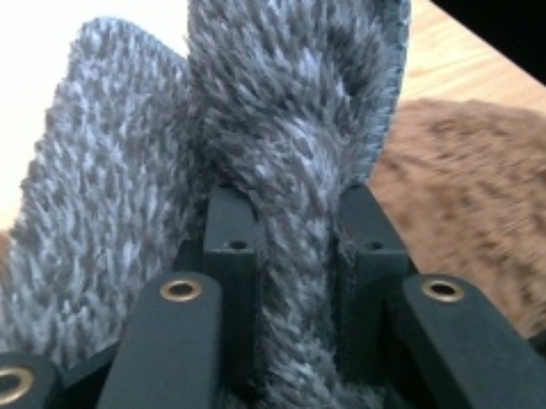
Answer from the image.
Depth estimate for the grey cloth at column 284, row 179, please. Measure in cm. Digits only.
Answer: 9.7
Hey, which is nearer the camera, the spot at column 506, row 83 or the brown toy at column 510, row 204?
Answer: brown toy at column 510, row 204
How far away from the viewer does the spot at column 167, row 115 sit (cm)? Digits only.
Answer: 13.9
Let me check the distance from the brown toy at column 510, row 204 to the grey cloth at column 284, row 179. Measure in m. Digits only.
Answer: 0.104
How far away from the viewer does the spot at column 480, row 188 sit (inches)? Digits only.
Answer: 6.6
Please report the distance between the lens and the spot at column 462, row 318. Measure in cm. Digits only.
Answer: 7.1
